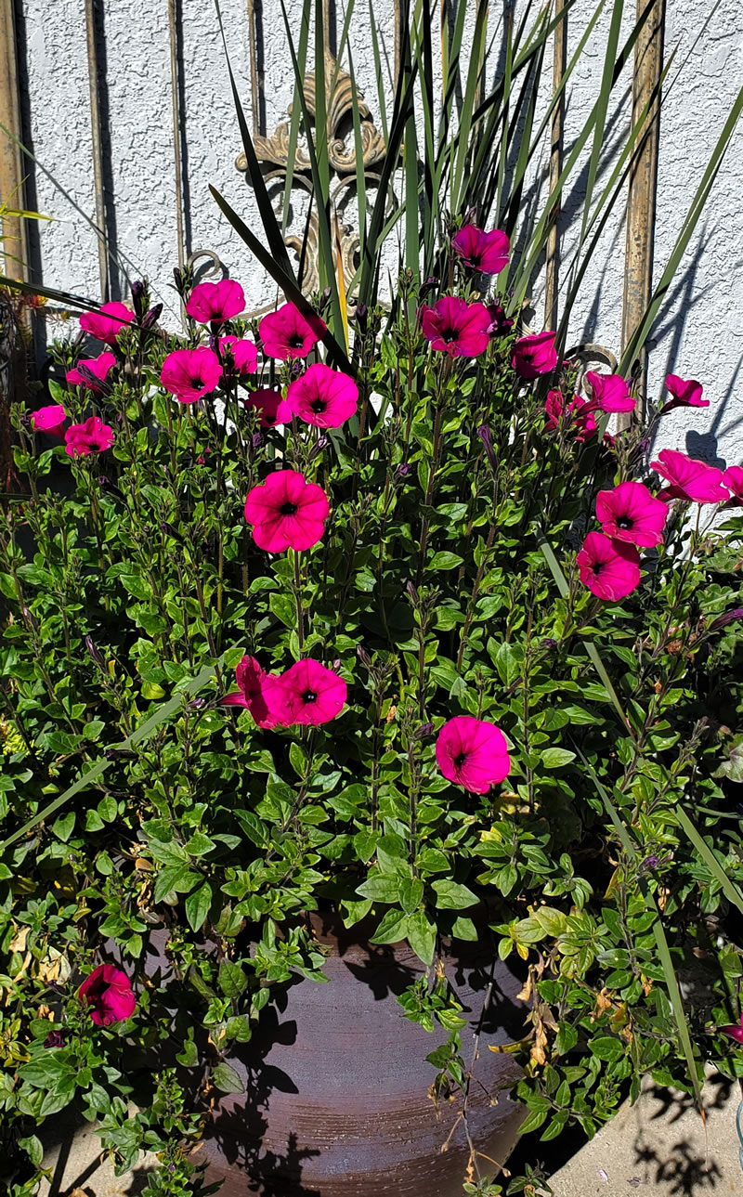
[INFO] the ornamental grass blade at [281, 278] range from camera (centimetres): 96.5
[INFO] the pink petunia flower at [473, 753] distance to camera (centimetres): 90.0
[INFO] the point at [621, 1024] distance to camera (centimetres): 98.6
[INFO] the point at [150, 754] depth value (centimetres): 95.3
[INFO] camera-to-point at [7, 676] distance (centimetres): 107.6
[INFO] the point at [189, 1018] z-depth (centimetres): 99.3
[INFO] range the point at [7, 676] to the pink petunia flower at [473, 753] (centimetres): 43.9
